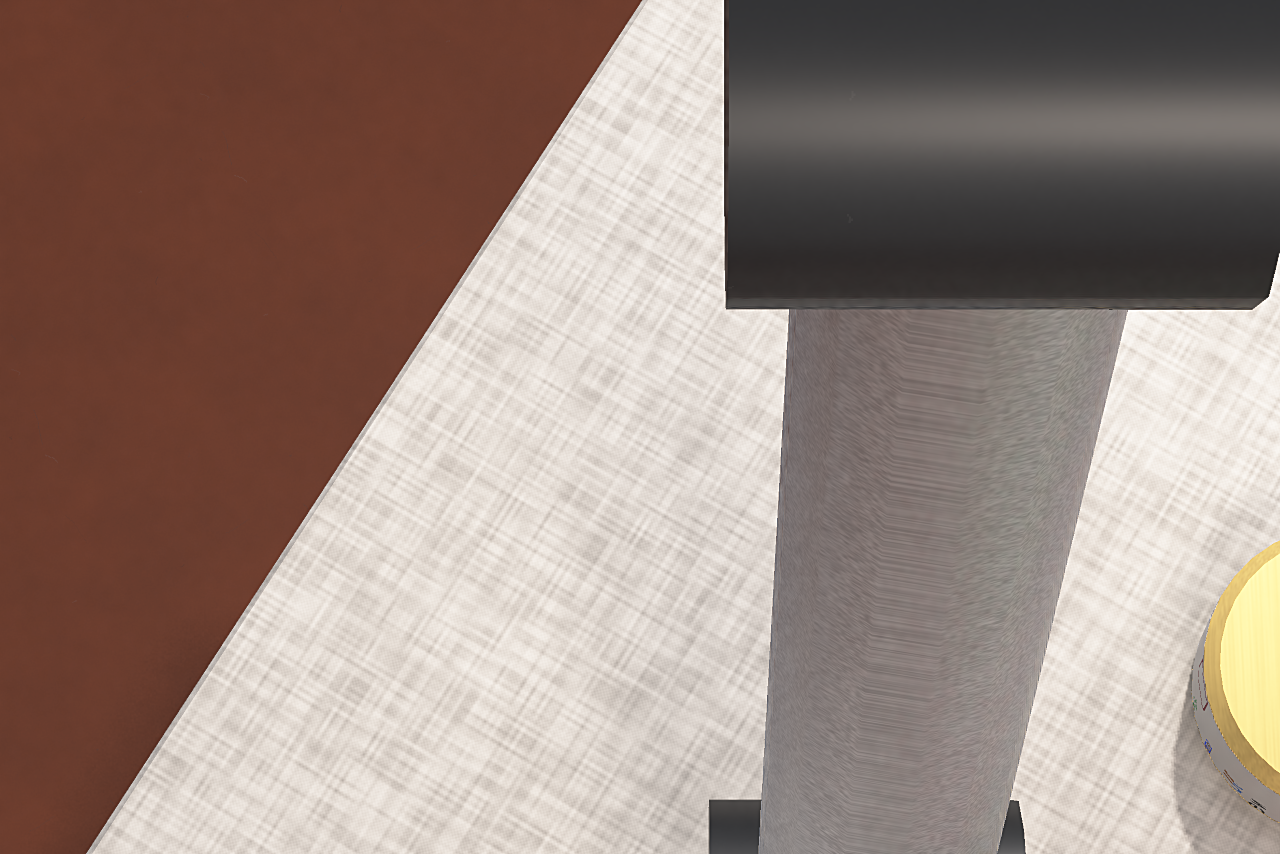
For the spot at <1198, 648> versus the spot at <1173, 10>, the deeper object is the spot at <1198, 648>.
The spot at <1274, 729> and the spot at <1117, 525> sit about 0.09 meters from each other.
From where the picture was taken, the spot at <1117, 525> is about 1.10 meters away.
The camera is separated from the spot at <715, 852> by 0.94 meters.
